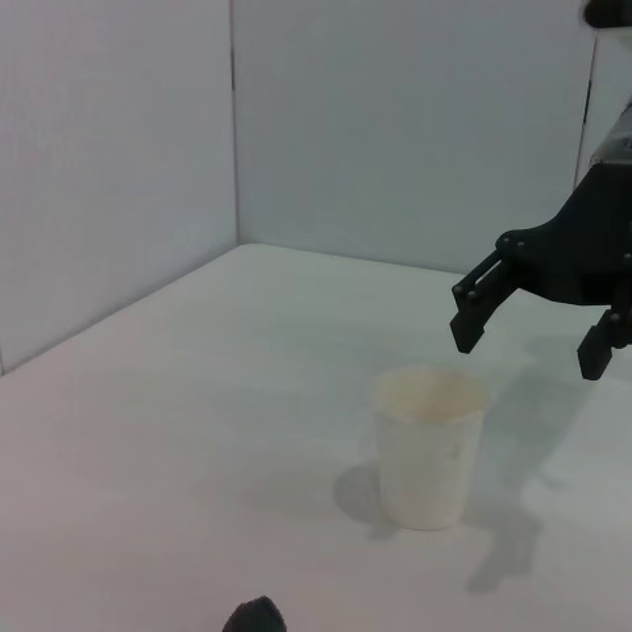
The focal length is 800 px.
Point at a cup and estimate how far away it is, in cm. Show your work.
Pixel: (424, 448)
Opposite edges: (412, 528), (435, 368)
Apparent size = sqrt((435 - 412)^2 + (528 - 368)^2) = 162 px
True size ≈ 10.0 cm
Depth = focal length * true size / apparent size = 800 * 10.0 / 162 = 49.4 cm
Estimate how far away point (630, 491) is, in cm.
54.0
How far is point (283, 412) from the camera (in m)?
0.60
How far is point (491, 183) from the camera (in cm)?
87.9
